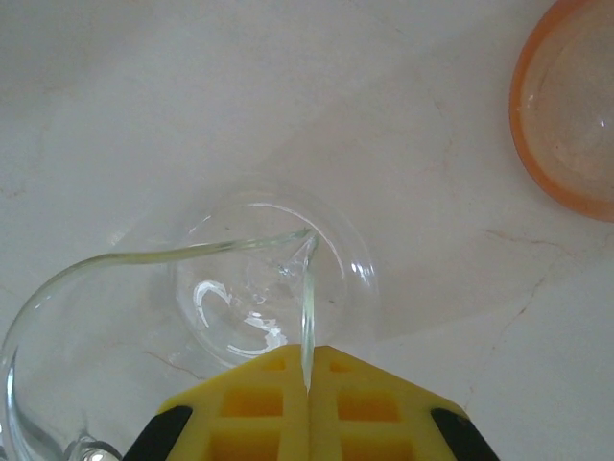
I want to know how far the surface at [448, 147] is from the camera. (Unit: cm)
~17 centimetres

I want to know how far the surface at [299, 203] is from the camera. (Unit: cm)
~18 centimetres

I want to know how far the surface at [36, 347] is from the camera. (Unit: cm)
~21 centimetres

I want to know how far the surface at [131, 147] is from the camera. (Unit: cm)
~19 centimetres

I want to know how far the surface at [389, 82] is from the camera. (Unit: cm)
~17 centimetres

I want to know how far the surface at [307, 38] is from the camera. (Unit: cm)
~17 centimetres

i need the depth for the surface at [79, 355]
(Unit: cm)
~21 centimetres

